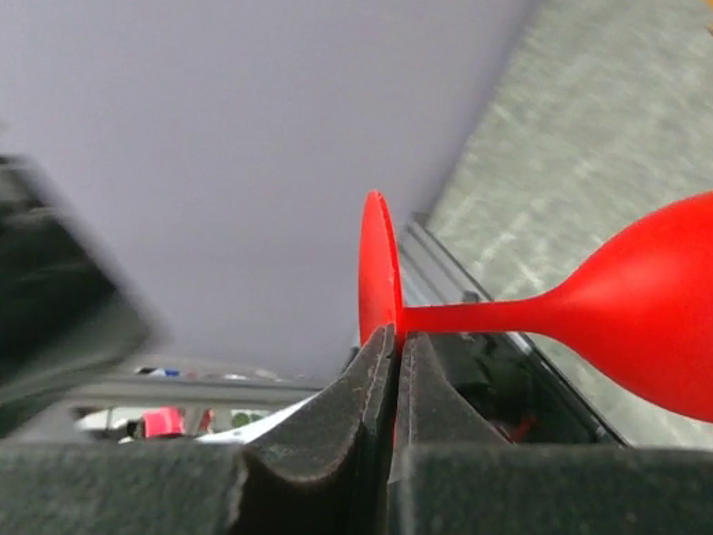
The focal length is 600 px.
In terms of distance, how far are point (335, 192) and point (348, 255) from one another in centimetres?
9.7

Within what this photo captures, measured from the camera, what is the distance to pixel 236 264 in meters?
0.761

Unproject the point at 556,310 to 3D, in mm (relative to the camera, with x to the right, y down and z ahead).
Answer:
(50, 11, 144)

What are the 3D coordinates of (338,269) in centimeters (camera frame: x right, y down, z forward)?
(-2.2, 0.3, 81.2)

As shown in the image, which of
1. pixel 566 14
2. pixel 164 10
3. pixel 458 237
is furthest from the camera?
pixel 458 237

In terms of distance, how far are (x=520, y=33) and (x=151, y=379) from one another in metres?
0.595

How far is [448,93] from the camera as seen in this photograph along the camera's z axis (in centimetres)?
71.9

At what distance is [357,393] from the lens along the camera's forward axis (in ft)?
0.325

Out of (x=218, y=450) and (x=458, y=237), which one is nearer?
(x=218, y=450)

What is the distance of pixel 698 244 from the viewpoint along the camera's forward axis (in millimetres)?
131

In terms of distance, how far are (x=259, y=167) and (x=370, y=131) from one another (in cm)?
13.6

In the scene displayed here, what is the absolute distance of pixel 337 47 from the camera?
25.75 inches

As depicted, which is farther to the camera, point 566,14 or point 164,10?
point 566,14

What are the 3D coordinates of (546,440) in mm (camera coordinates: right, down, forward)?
(183, 167, 559)

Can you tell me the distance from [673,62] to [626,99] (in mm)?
53

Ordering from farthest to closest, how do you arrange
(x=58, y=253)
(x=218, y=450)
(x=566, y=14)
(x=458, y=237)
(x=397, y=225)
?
(x=397, y=225) > (x=458, y=237) > (x=566, y=14) > (x=58, y=253) > (x=218, y=450)

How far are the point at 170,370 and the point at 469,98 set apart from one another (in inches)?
20.45

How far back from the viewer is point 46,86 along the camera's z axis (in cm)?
59.6

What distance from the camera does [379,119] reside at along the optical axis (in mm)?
713

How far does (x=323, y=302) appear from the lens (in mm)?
833

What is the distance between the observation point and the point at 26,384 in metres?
0.209

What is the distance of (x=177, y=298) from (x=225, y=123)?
0.232 metres
